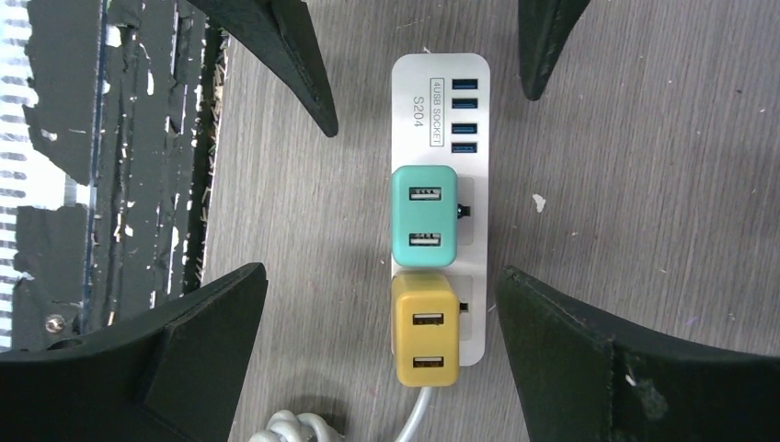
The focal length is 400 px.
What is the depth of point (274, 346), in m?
0.241
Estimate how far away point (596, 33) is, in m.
0.219
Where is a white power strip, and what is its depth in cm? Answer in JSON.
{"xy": [440, 80], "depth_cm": 19.5}
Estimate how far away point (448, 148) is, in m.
0.197
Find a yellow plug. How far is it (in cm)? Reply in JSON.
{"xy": [426, 304], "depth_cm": 15.8}
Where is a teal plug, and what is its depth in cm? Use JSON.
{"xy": [423, 183], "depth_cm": 15.4}
